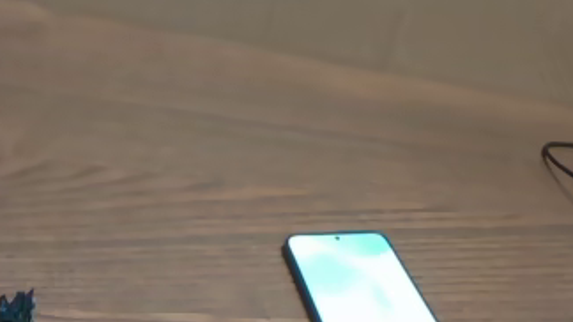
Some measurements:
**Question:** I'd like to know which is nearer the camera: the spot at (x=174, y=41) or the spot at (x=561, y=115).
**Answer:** The spot at (x=174, y=41).

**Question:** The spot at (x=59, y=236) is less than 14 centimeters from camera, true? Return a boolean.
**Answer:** False

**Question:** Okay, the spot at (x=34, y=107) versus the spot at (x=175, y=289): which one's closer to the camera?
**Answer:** The spot at (x=175, y=289).

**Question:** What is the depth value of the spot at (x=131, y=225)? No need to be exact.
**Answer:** Around 35 centimeters.

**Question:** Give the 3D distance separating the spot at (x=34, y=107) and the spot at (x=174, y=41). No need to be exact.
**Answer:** Around 19 centimeters.

